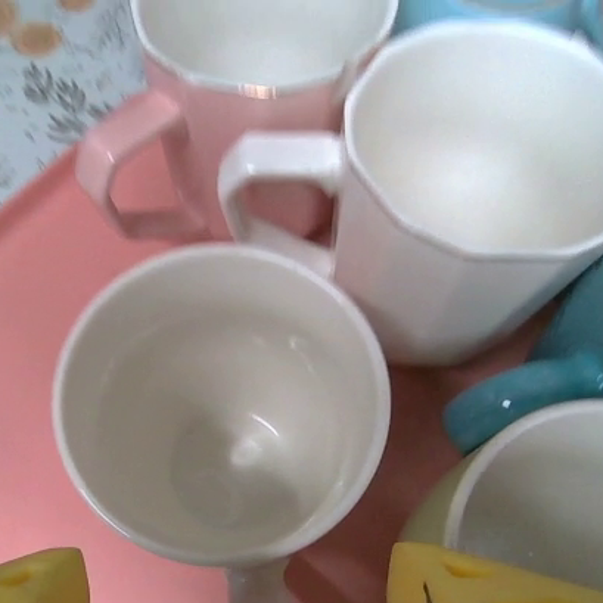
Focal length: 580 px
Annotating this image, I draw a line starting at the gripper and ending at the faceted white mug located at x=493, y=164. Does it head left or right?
right
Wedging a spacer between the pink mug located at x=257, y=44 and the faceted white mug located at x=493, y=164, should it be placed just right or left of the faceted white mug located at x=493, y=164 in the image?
left
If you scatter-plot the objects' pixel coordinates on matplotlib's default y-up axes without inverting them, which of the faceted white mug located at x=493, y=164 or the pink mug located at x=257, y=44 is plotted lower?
the pink mug
